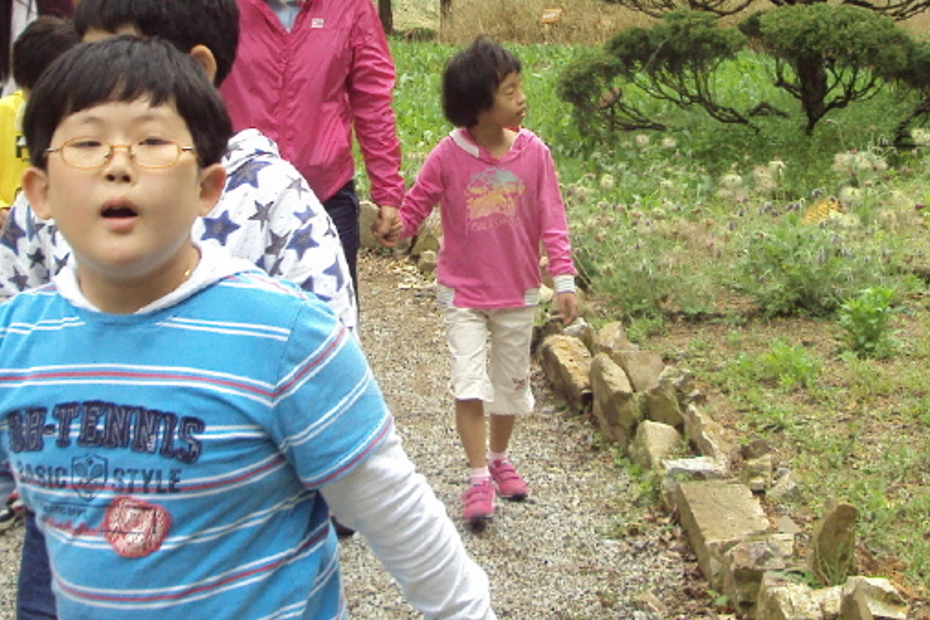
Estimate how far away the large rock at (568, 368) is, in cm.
561.3
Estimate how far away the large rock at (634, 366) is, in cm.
526.2
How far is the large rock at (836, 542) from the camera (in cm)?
358.2
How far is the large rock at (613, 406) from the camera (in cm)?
510.9
